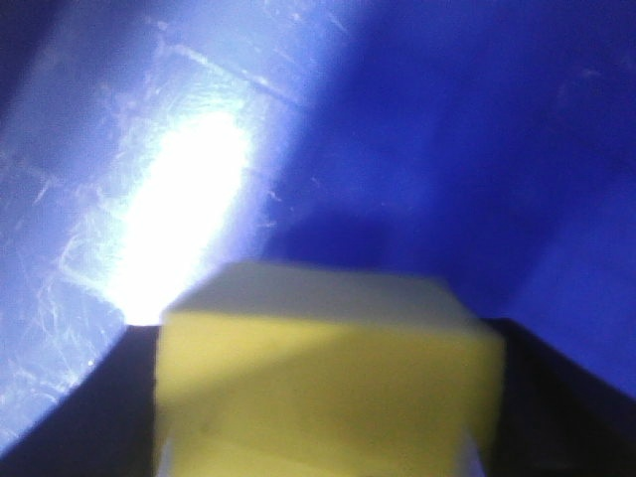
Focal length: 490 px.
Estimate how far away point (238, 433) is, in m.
0.082
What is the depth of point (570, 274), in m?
0.186
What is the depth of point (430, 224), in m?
0.176
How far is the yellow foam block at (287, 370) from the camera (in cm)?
8.1
